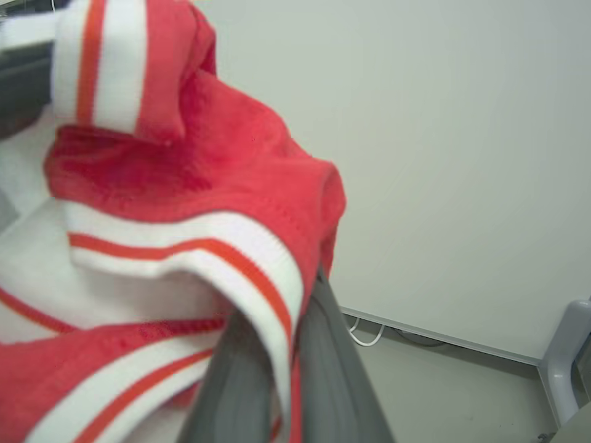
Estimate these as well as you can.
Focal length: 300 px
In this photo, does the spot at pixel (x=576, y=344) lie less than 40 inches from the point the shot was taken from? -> Yes.
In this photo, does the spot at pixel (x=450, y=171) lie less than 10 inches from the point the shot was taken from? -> No.
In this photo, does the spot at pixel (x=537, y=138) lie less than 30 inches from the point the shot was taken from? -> Yes.
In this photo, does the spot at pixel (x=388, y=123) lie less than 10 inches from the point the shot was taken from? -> No.
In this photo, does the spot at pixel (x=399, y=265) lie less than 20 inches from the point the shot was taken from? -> No.
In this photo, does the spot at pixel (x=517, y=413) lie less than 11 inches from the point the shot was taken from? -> No.
